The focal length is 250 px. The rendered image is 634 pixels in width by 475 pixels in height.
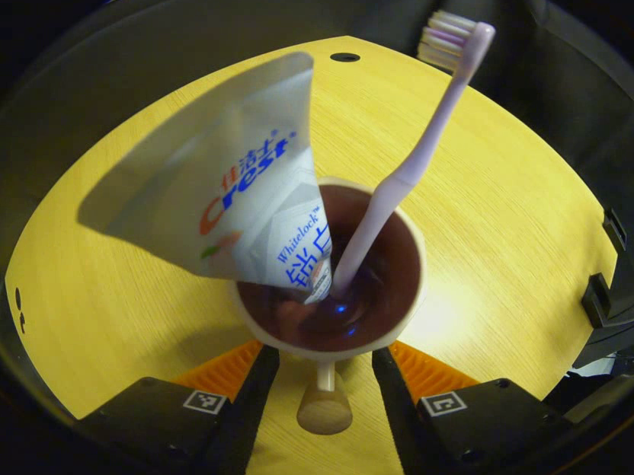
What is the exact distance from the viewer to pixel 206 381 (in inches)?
3.13

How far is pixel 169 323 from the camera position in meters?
0.174

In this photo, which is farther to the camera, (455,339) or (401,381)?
(455,339)

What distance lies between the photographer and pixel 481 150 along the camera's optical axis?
0.754 feet

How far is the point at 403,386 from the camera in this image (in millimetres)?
82

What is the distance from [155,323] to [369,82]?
42.3 cm

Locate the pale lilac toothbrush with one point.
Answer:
(421,152)

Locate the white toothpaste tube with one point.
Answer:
[222,183]

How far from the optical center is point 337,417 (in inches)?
2.93

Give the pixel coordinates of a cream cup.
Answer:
(395,269)

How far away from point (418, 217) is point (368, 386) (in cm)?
16.7

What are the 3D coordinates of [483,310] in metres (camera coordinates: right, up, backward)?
(0.142, -0.073, -0.166)

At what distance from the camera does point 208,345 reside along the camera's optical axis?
0.549ft

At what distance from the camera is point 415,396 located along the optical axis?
70 millimetres

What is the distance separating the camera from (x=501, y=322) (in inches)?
6.32

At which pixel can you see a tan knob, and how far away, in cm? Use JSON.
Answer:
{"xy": [324, 409], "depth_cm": 7.6}

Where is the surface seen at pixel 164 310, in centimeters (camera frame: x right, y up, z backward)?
(-13.7, -7.4, -17.8)

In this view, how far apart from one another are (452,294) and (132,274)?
0.968 ft

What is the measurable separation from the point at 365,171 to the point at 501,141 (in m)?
0.215

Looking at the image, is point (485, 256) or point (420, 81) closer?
point (485, 256)

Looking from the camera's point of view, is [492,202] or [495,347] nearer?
[495,347]
